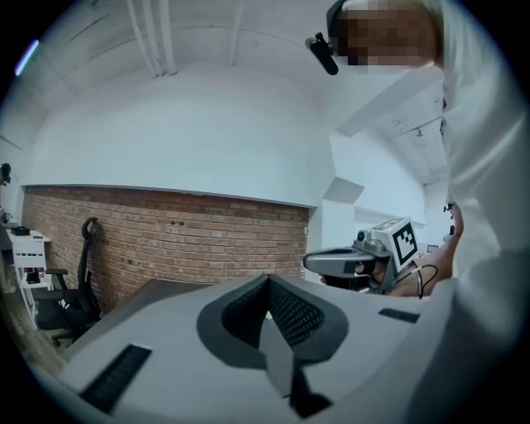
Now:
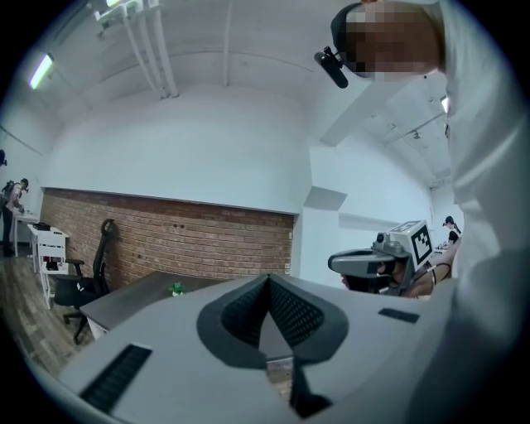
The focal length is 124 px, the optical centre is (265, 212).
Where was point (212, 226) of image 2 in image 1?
[219, 222]
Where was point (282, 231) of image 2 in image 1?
[298, 226]
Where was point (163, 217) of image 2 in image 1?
[157, 212]
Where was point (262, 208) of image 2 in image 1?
[279, 200]
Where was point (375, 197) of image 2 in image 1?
[381, 191]
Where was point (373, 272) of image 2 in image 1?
moved
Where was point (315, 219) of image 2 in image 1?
[333, 212]
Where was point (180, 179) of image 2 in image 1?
[179, 164]
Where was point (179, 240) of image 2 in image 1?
[178, 240]
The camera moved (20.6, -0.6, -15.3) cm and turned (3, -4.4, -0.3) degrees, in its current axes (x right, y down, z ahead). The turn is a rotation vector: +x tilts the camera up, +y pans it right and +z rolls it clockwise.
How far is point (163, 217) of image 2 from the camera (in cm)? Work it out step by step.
Same point in image 1: (157, 212)
Lens distortion: too large to triangulate
Depth by eye ≈ 99.3 cm
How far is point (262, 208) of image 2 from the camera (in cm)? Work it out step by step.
Same point in image 1: (279, 200)
Lens distortion: small
Corrected for the turn = (279, 200) rotated by (-3, 4.4, 0.3) degrees = (289, 207)
Parallax in x = 289 - 262 = 27 px
Pixels from centre = 289 - 265 = 24 px
Depth = (focal length · move right - pixels from centre · move ahead) / parallax = (124 · 20.6 - 24 · (-15.3)) / 27 = (2554.4 - (-367.2)) / 27 = 2921.6 / 27 = 108.2 cm
